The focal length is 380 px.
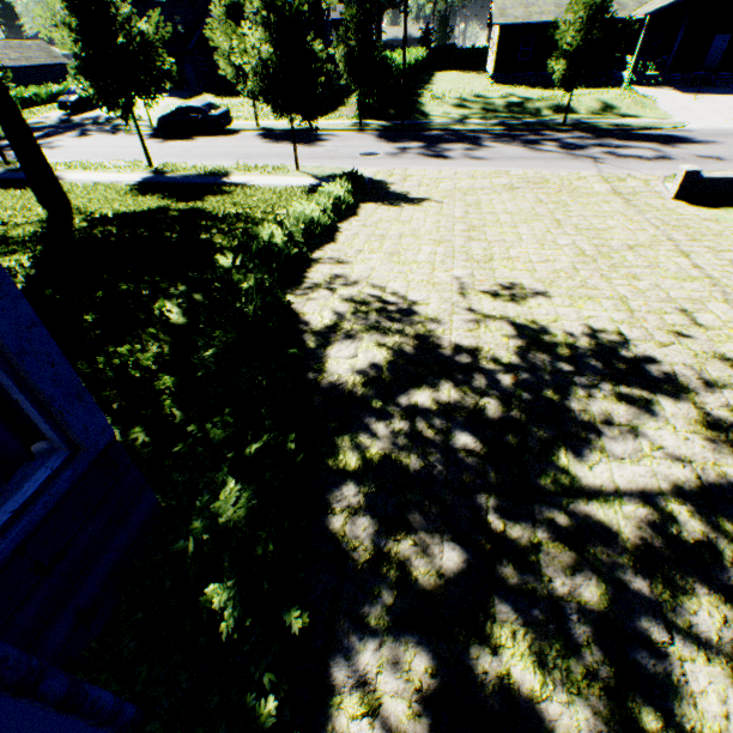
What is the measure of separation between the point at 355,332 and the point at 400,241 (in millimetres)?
4268

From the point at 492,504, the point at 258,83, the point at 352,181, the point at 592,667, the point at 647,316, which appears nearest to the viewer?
the point at 592,667

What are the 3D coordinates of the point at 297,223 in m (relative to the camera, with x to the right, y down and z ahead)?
(-1.50, -3.12, 8.28)

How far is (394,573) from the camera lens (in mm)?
3048

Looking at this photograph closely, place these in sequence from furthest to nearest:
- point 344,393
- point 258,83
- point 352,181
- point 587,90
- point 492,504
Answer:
point 587,90
point 258,83
point 352,181
point 344,393
point 492,504

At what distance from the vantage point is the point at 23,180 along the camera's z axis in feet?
53.7

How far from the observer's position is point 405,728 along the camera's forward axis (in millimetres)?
2369

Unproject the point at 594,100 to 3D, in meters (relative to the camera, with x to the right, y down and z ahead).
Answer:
(15.74, -18.42, 26.41)

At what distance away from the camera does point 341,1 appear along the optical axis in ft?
227

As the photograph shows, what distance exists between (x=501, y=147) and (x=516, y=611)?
21.1 metres

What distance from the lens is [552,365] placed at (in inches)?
192

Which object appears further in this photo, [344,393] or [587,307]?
[587,307]

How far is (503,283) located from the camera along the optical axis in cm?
684

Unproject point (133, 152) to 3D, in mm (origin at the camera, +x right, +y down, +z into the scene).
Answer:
(-12748, -11712, 20653)

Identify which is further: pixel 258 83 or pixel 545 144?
pixel 545 144

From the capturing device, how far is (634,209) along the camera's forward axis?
11.3 meters

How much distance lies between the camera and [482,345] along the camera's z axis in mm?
5236

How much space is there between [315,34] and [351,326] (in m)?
47.1

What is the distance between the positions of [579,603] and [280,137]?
86.2 ft

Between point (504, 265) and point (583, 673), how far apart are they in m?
6.56

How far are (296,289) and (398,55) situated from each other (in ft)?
113

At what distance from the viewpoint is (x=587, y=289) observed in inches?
260

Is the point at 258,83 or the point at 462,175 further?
the point at 462,175
